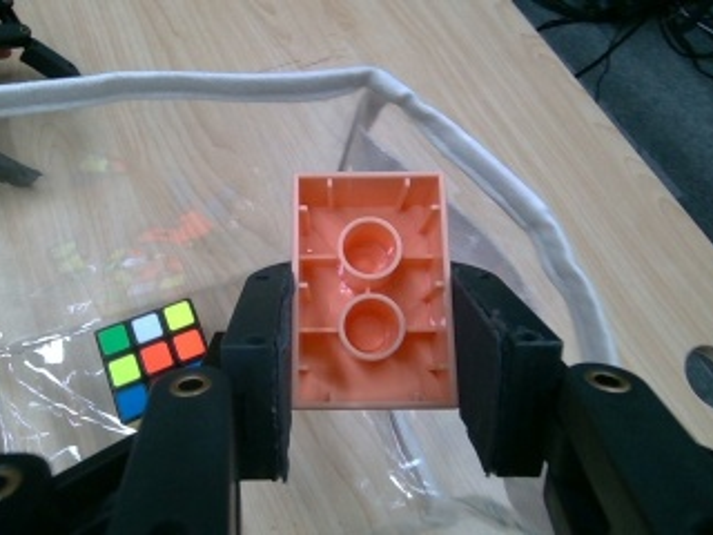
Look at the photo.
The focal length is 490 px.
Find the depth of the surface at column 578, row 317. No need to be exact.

Somewhere near 16 centimetres.

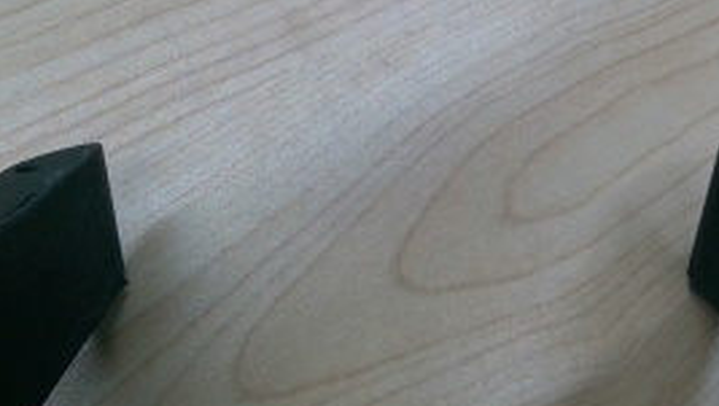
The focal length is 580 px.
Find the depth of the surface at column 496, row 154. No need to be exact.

Somewhere near 10 centimetres.

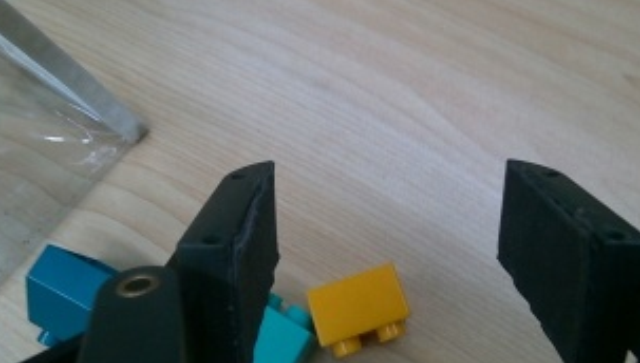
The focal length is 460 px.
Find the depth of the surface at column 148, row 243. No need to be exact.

Somewhere near 20 centimetres.

